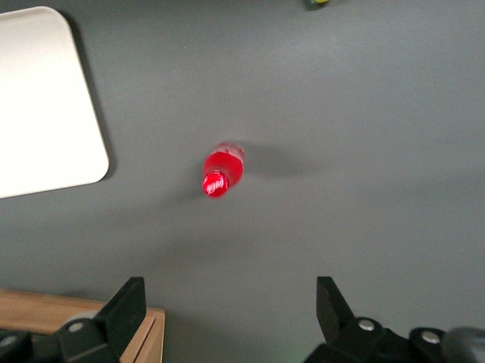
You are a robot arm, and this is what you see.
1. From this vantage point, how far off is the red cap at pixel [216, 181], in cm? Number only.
30.2
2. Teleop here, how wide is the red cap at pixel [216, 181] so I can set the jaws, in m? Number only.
0.027
